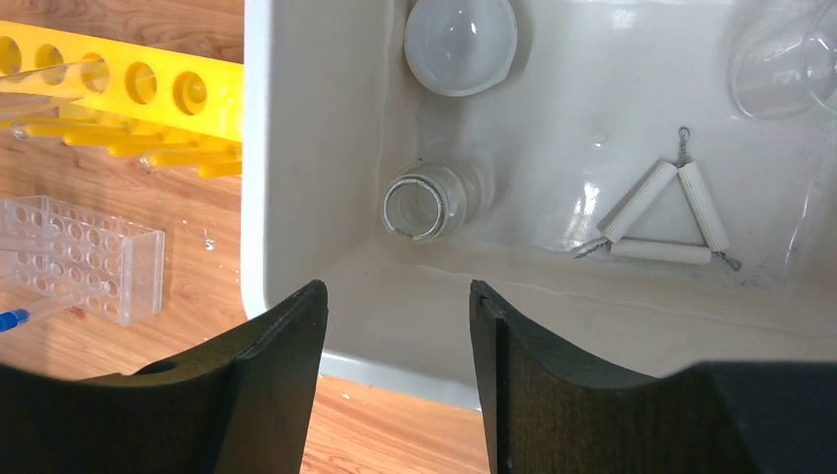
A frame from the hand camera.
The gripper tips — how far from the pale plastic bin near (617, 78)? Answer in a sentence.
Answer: Measured from the fingertips, the pale plastic bin near (617, 78) is 196 millimeters away.
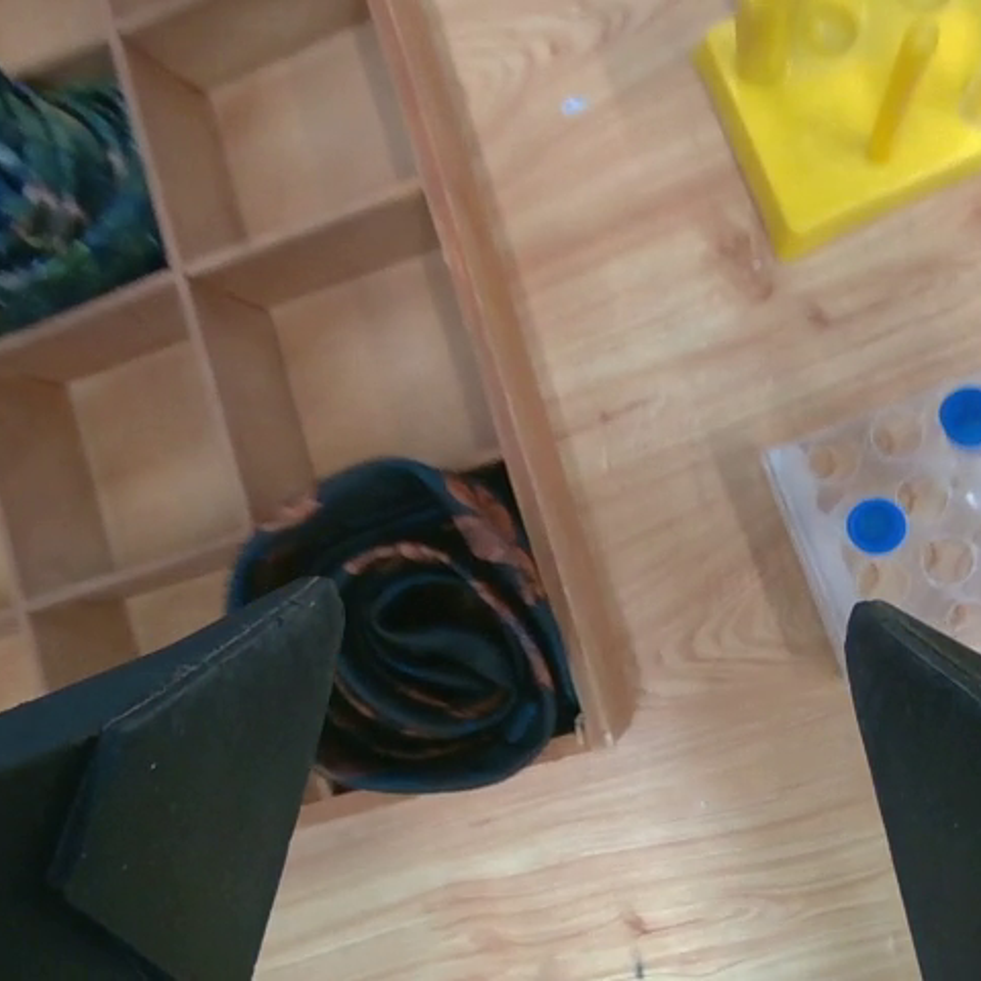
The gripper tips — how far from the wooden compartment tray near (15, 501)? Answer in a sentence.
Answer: Measured from the fingertips, the wooden compartment tray near (15, 501) is 236 millimeters away.
